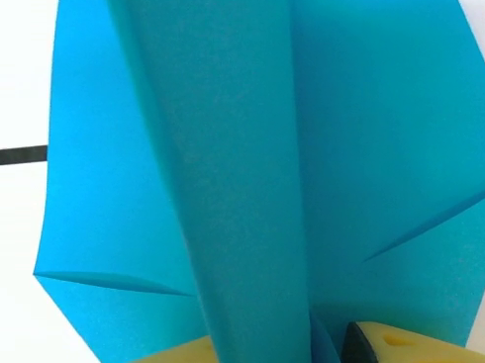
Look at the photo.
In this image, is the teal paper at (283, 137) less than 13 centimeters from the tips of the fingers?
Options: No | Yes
Yes
